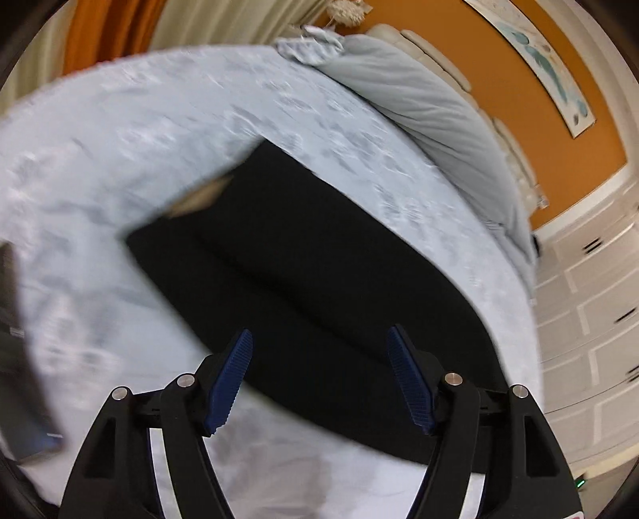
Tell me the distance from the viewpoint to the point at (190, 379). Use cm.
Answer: The depth is 7.1 centimeters.
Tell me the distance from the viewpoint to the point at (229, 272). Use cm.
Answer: The depth is 18.6 centimeters.
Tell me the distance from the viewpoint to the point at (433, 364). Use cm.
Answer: The depth is 8.2 centimeters.
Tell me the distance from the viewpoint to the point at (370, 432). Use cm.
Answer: The depth is 18.7 centimeters.
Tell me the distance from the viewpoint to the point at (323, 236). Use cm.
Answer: The depth is 26.0 centimeters.
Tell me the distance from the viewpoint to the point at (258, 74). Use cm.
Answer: The depth is 37.5 centimeters.
